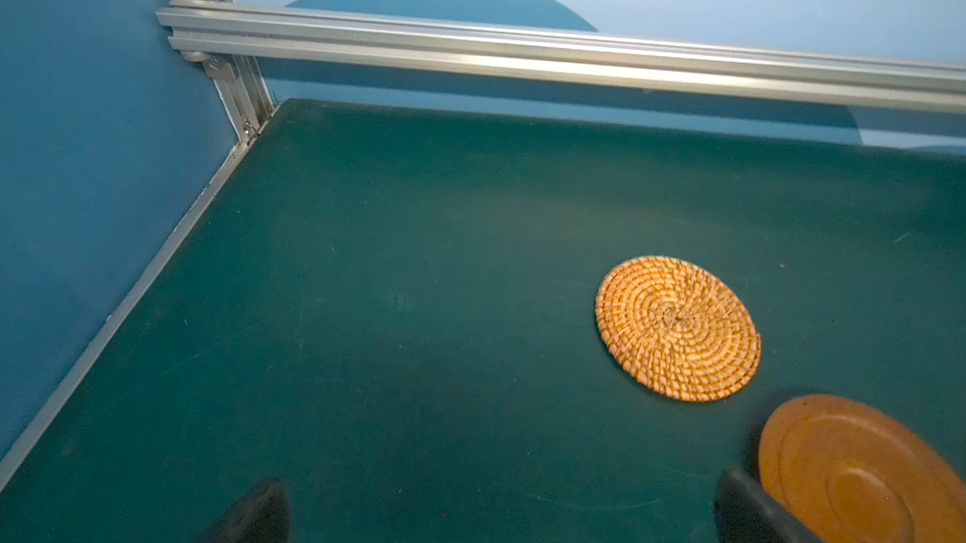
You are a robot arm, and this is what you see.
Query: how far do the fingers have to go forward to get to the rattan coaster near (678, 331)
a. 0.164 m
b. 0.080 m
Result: a. 0.164 m
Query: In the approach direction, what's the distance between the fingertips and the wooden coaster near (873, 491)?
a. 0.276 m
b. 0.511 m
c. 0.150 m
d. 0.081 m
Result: d. 0.081 m
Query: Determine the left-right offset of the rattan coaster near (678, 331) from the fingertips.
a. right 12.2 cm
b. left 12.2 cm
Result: a. right 12.2 cm
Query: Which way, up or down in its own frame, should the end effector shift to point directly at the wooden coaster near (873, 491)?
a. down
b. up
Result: a. down
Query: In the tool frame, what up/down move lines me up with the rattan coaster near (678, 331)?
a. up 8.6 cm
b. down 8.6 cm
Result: b. down 8.6 cm
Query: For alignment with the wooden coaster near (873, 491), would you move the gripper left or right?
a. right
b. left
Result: a. right
